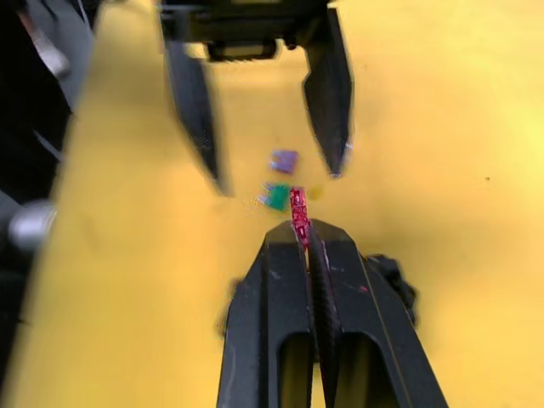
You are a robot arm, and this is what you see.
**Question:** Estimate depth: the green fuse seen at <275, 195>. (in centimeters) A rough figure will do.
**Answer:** The depth is 23 cm.

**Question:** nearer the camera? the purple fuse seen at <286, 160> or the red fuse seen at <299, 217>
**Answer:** The red fuse is in front.

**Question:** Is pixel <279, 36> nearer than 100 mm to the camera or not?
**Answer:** no

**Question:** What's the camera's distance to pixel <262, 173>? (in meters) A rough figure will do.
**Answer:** I'd estimate 0.24 m.

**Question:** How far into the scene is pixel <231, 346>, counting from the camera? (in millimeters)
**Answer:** Approximately 59 mm.

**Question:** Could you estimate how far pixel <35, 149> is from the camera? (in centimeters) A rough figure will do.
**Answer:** I'd say 87 cm.

